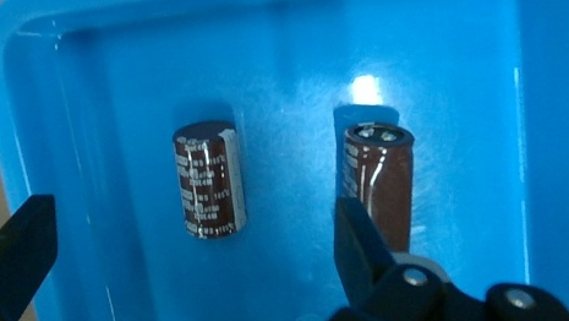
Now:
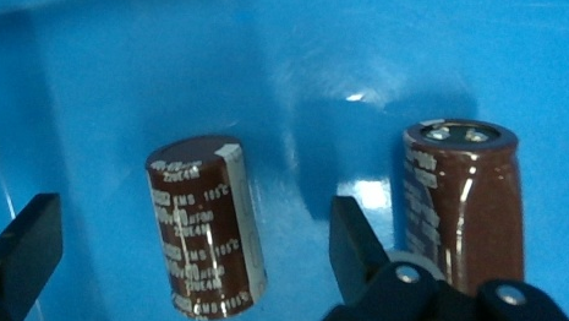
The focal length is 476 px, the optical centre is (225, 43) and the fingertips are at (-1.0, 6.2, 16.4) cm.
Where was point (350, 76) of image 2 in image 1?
[313, 88]
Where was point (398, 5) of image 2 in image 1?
[349, 43]
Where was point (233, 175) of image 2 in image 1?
[228, 149]
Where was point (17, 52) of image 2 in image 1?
[88, 55]
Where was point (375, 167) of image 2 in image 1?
[325, 148]
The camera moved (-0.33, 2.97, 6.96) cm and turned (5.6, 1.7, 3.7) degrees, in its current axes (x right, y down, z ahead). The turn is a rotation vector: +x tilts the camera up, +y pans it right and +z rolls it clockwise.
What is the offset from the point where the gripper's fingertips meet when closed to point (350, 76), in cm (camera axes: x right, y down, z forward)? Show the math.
Match in image 1: (313, 88)
Lens distortion: small
With the camera's turn undone = (313, 88) rotated by (-5.6, -1.7, -3.7) degrees = (304, 130)
Parallax in y = 130 − 76 = 54 px
Pixels from centre = 130 − 43 = 87 px
Depth = (focal length × move down − pixels from centre × move ahead) / parallax = (476 × 2.97 − 87 × 6.96) / 54 = (1413.72 − 605.52) / 54 = 808.2 / 54 = 15.0 cm
Right of the camera = (x − centre x) × depth / focal length = (350 − 225) × 15.0 / 476 = 3.9 cm
Down from the camera = (y − centre y) × depth / focal length = (76 − 43) × 15.0 / 476 = 1.0 cm
From the fingertips = (right, down, depth) − fingertips = (3.9, 1.0, 15.0) − (-1.0, 6.2, 16.4) = (4.9, -5.2, -1.4) cm
Between the fingers? no
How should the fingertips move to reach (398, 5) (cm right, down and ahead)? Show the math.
Match in image 1: (349, 43)
Lens distortion: small
With the camera's turn undone = (349, 43) rotated by (-5.6, -1.7, -3.7) degrees = (336, 82)
Parallax in y = 82 − 5 = 77 px
Pixels from centre = 82 − 43 = 39 px
Depth = (focal length × move down − pixels from centre × move ahead) / parallax = (476 × 2.97 − 39 × 6.96) / 77 = (1413.72 − 271.44) / 77 = 1142.28 / 77 = 14.8 cm
Right of the camera = (x − centre x) × depth / focal length = (398 − 225) × 14.8 / 476 = 5.4 cm
Down from the camera = (y − centre y) × depth / focal length = (5 − 43) × 14.8 / 476 = -1.2 cm
From the fingertips = (right, down, depth) − fingertips = (5.4, -1.2, 14.8) − (-1.0, 6.2, 16.4) = (6.4, -7.4, -1.6) cm
Between the fingers? no
